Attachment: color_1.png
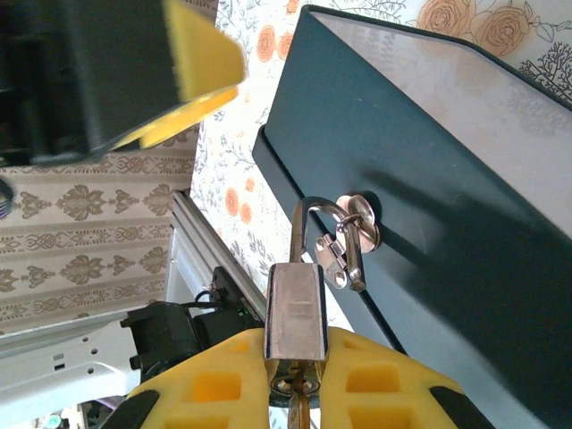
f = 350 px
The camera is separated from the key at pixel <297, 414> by 3.1 in.
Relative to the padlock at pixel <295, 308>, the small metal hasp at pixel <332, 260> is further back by 1.4 in.
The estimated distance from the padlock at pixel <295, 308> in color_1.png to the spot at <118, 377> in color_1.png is 13.5 in.
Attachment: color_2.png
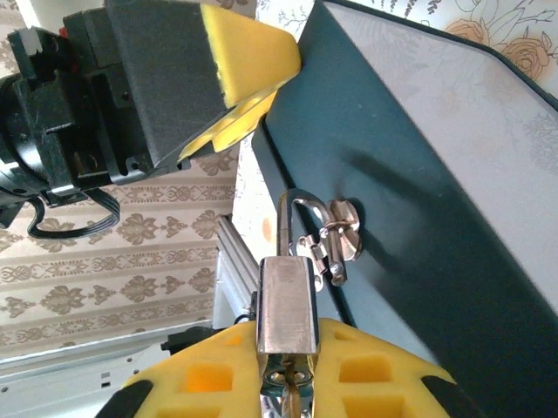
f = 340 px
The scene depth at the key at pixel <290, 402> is 3.0 in.
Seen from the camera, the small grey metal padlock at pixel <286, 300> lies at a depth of 3.1 in.
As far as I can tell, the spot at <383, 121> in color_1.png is 4.4 in from the camera.
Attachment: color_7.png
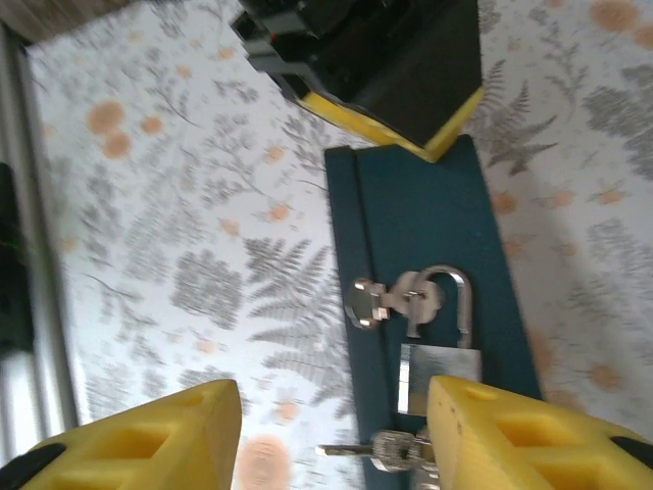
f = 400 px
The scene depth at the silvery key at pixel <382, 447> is 5.9 in.
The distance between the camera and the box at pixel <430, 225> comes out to 7.2 in.
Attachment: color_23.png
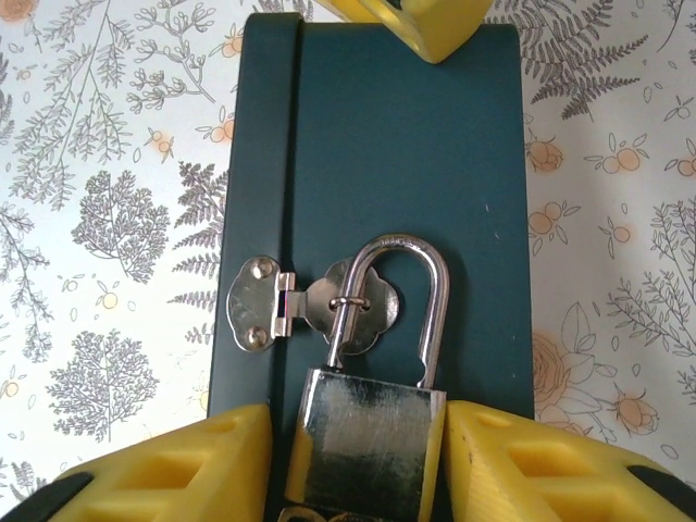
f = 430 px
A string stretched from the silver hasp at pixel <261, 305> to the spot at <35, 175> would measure 9.7 in.
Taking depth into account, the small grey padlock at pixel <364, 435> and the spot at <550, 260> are 7.0 in apart.
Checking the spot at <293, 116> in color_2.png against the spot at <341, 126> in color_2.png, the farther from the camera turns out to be the spot at <293, 116> in color_2.png.
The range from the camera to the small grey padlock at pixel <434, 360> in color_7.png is 6.1 in.
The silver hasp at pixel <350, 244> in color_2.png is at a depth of 4.2 in.
